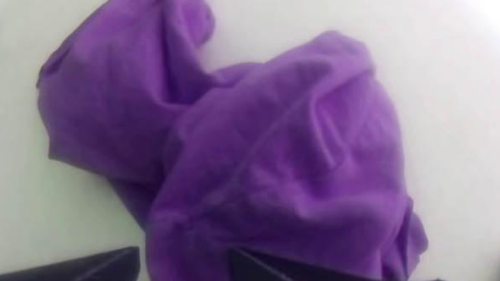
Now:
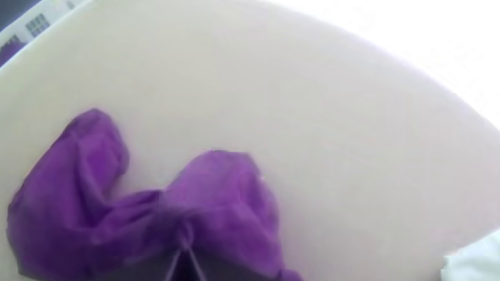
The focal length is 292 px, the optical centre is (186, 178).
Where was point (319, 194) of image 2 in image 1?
[430, 127]
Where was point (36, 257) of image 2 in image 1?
[83, 134]
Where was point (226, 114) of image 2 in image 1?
[337, 7]
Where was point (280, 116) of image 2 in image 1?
[395, 29]
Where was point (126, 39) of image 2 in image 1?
out of view
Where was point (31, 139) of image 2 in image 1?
out of view
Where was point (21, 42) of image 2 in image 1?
out of view
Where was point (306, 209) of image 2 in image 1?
[417, 139]
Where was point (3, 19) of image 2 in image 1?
out of view
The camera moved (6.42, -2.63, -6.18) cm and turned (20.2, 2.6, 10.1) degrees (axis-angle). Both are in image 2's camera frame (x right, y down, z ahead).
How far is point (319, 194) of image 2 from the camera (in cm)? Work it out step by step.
In image 1: (430, 127)
Lens distortion: too large to triangulate
Depth: about 25.7 cm
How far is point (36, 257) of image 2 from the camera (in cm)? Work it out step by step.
In image 1: (83, 134)
Lens distortion: too large to triangulate
Depth: about 22.5 cm
